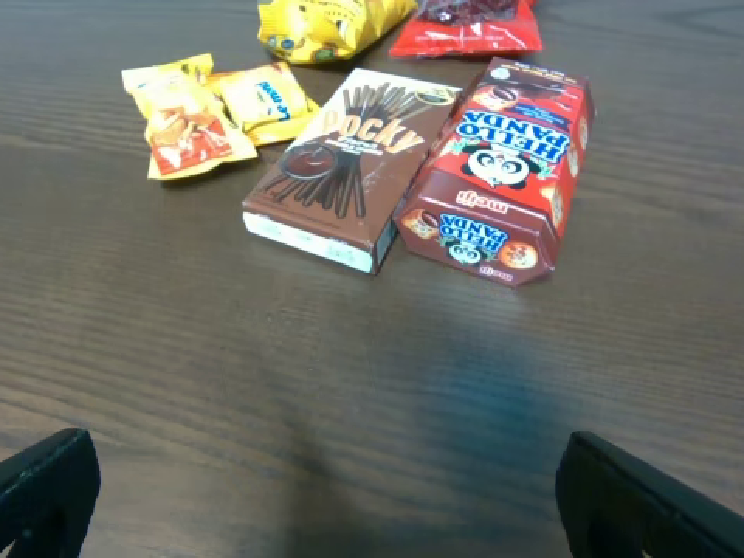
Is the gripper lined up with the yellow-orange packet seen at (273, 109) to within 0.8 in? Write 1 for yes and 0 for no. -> 0
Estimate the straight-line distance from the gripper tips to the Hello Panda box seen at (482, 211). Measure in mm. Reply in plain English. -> Straight-line range from the fingertips to the Hello Panda box seen at (482, 211): 172 mm.
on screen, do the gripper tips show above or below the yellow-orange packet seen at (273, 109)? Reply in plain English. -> In the image, the gripper tips are below the yellow-orange packet seen at (273, 109).
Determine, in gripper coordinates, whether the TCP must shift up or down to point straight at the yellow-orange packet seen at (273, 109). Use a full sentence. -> For pointing at the yellow-orange packet seen at (273, 109), the required vertical shift in the end effector's frame is up.
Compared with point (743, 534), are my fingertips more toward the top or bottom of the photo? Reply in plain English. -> The fingertips are nearer the top of the photo than point (743, 534).
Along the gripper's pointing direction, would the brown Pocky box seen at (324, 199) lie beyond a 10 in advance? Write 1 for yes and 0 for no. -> 0
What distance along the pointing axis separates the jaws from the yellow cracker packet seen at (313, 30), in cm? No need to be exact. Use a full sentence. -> The gripper's remaining advance to be level with the yellow cracker packet seen at (313, 30) is 33 cm.
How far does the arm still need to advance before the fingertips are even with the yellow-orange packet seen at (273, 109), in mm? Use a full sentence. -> Projected onto the approach axis, the distance from the fingertips to the yellow-orange packet seen at (273, 109) comes to 266 mm.
